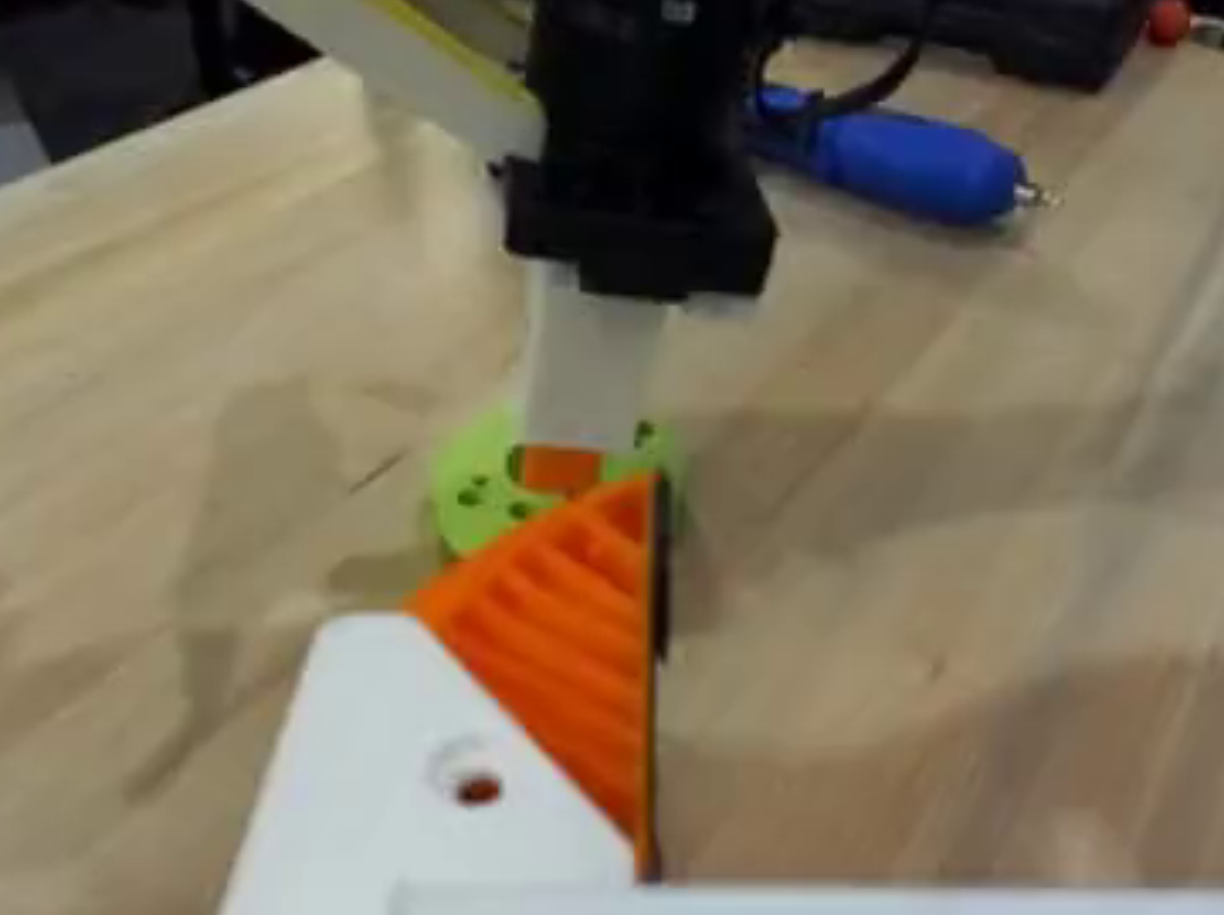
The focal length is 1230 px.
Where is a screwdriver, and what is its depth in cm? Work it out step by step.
Location: (927, 167)
Opposite edges: (885, 203), (904, 117)
Size in pixels = √((904 − 885)² + (203 − 117)²) = 88 px
True size ≈ 4.3 cm
Depth = focal length × true size ÷ size in pixels = 1230 × 4.3 ÷ 88 = 60.1 cm
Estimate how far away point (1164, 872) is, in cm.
33.1
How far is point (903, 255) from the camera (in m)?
0.602
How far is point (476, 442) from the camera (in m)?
0.437
